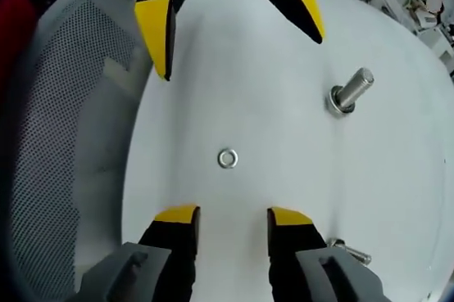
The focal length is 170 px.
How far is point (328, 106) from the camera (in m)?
0.176
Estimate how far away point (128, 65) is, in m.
0.232
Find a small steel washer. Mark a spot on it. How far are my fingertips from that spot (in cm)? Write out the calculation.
Where the fingertips would meet: at (231, 212), depth ≈ 12.5 cm
Small steel washer: at (227, 158), depth ≈ 16.5 cm
Ahead = object depth - fingertip depth = 16.5 - 12.5 = 4.0 cm
Right of the fingertips ≈ -0.3 cm
Down from the fingertips ≈ -3.8 cm
Total distance = √(ahead² + right² + down²) = √(4.0² + (-0.3)² + (-3.8)²) = 5.5 cm
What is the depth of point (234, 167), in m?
0.162
